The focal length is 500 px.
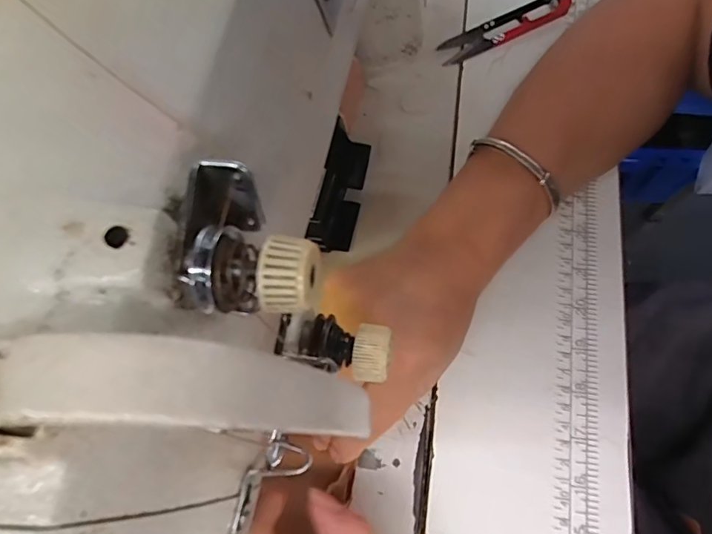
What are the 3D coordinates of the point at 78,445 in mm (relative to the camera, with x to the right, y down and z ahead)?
(-45, 29, 88)

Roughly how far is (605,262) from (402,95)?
0.183 meters

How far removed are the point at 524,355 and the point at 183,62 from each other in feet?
0.803

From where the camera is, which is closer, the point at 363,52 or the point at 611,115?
the point at 611,115

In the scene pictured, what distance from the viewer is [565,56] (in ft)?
0.955

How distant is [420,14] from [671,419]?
0.391 metres

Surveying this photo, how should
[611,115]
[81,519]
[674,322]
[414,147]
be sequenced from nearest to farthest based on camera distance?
1. [81,519]
2. [611,115]
3. [414,147]
4. [674,322]

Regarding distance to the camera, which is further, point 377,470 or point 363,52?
point 363,52

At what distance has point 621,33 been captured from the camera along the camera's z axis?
0.275 metres

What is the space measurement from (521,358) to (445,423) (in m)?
0.059

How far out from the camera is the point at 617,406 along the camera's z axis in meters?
0.269

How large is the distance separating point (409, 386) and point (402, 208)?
0.136 meters

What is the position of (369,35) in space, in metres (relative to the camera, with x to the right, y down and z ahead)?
(0.012, -0.158, 0.342)

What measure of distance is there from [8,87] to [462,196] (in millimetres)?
216

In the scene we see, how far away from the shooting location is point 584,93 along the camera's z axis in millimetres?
294

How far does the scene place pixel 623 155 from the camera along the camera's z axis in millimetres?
306

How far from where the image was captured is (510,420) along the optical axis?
277mm

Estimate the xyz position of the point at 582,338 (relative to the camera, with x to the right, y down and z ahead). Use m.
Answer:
(0.138, 0.043, 0.286)

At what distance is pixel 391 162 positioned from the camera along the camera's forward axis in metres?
0.340

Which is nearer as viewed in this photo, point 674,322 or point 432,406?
point 432,406

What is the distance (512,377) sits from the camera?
0.285m

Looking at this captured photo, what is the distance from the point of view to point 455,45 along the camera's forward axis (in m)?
0.366

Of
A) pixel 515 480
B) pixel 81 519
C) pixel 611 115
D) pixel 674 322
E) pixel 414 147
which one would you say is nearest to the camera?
pixel 81 519
